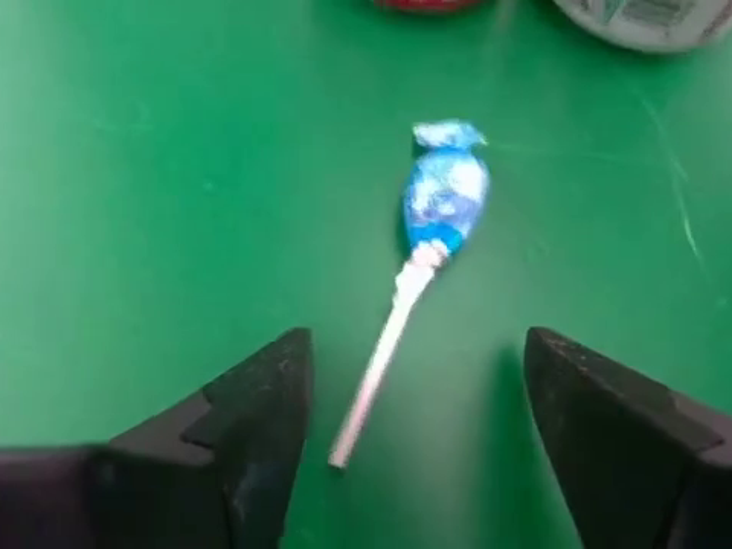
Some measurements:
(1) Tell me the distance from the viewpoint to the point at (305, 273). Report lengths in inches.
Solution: 4.8 in
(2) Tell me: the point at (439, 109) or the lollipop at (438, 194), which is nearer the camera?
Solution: The lollipop at (438, 194)
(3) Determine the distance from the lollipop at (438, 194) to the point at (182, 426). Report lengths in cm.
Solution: 7.6 cm
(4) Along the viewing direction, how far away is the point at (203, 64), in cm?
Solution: 14.3 cm
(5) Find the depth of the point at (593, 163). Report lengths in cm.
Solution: 13.9 cm
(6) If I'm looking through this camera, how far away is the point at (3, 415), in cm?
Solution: 10.8 cm
